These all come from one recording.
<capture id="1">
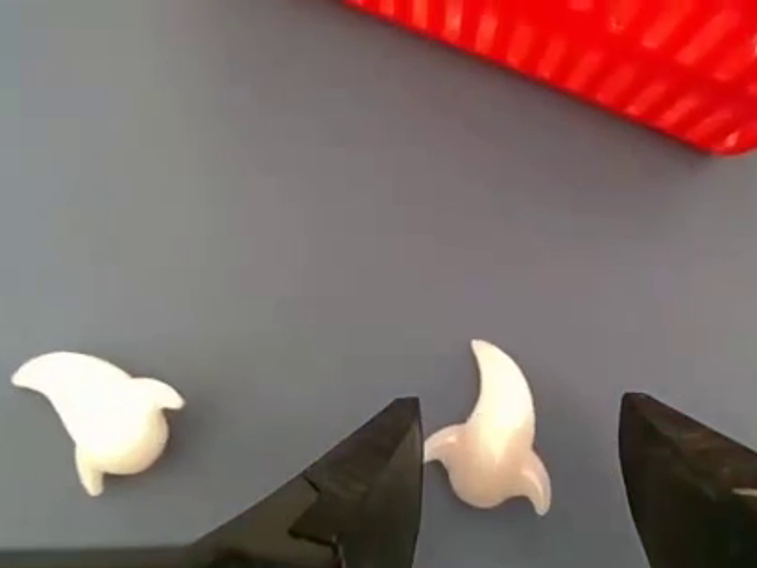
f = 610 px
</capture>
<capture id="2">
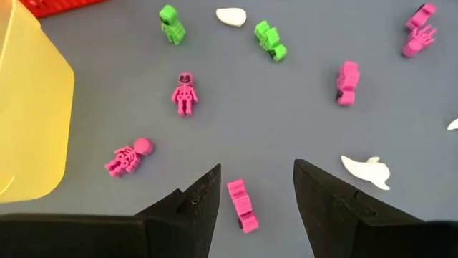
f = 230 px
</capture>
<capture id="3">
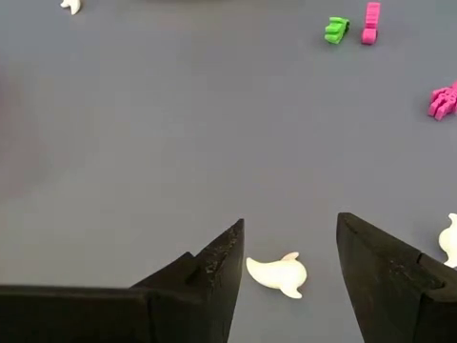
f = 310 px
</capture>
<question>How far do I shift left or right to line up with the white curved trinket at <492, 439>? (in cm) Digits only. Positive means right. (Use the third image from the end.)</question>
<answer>-0.5</answer>
